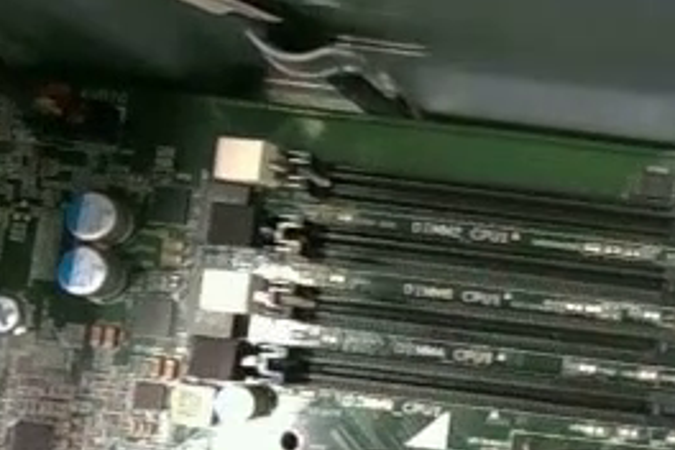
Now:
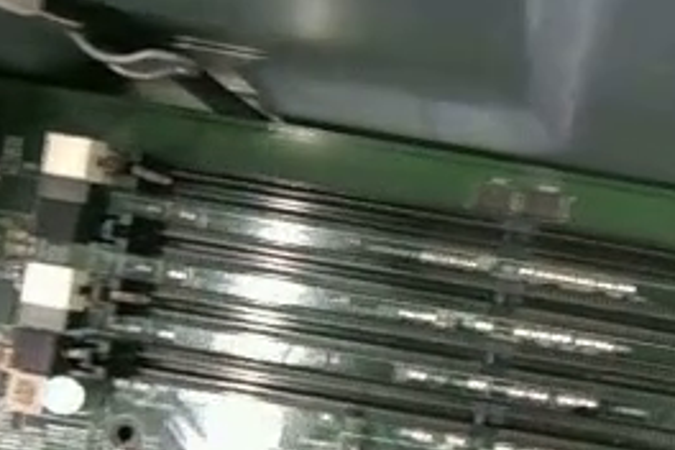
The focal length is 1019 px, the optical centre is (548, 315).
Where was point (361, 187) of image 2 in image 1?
[521, 181]
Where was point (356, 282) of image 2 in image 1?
[522, 276]
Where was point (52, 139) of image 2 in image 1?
[223, 142]
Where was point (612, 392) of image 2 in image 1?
out of view
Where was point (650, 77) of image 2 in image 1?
out of view
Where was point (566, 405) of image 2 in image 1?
out of view
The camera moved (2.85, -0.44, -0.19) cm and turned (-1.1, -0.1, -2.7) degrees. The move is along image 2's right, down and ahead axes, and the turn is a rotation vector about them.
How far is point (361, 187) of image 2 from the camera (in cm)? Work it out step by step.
Same point in image 1: (521, 181)
Lens distortion: small
Without the rotation = (521, 181) rotated by (1.1, 0.1, 2.7) degrees = (530, 160)
Shift in x = 530 − 361 = 169 px
Pixels from centre = 530 − 548 = -18 px
Depth = (focal length × move right − pixels from centre × move ahead) / shift = (1019 × 2.85 − (-18) × (-0.19)) / 169 = (2904.15 − 3.42) / 169 = 2900.73 / 169 = 17.2 cm
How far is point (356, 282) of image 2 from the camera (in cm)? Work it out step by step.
Same point in image 1: (522, 276)
Lens distortion: small
Without the rotation = (522, 276) rotated by (1.1, 0.1, 2.7) degrees = (526, 255)
Shift in x = 526 − 356 = 170 px
Pixels from centre = 526 − 548 = -22 px
Depth = (focal length × move right − pixels from centre × move ahead) / shift = (1019 × 2.85 − (-22) × (-0.19)) / 170 = (2904.15 − 4.18) / 170 = 2899.97 / 170 = 17.1 cm
